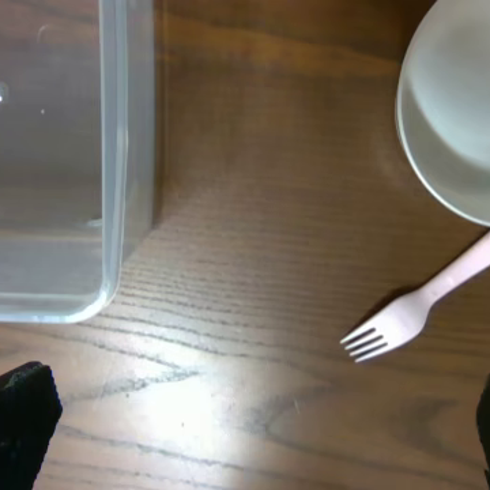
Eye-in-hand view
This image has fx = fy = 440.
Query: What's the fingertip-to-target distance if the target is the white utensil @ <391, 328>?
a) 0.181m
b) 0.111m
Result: a
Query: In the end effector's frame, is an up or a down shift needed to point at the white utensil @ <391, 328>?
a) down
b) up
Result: a
